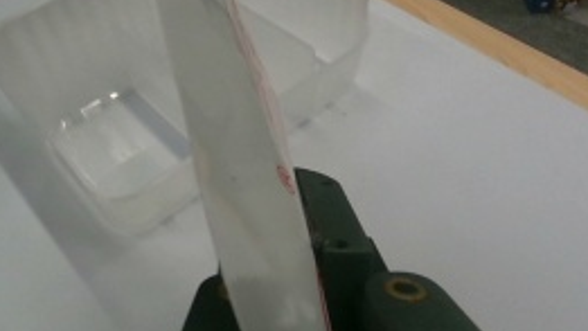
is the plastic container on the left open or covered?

it's open at the top, with no lid on it.

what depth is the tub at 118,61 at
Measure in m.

0.367 m.

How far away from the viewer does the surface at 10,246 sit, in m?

0.298 m.

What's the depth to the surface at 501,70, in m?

0.406 m.

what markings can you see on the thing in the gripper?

it has a small red mark near its edge and thin reddish lines running along that side.

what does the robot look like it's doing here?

it seems to be holding a flat whitish item near some clear plastic containers, maybe to put it in one.

